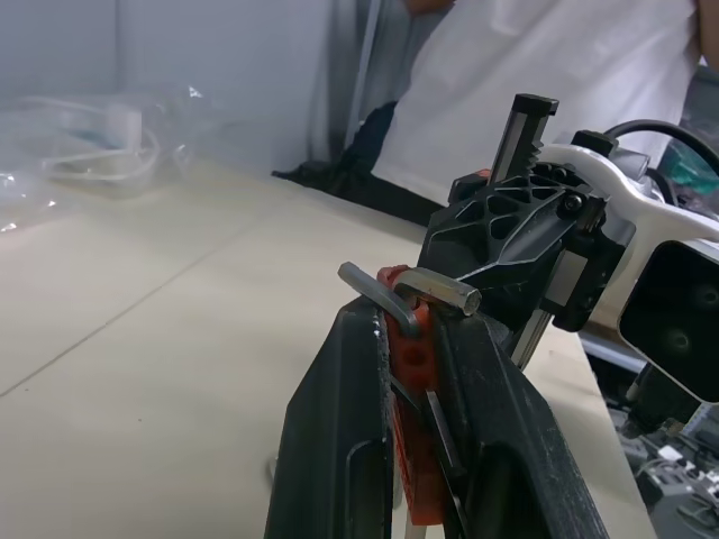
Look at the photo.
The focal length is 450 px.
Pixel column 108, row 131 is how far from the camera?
Somewhere near 498 mm.

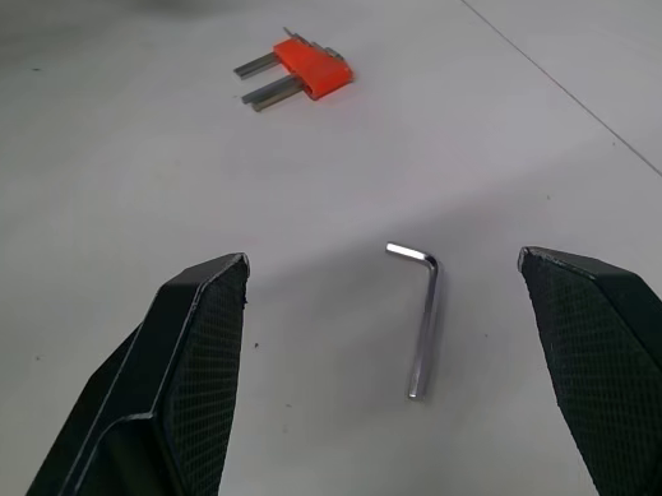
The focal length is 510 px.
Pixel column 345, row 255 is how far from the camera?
Somewhere near 238 mm.

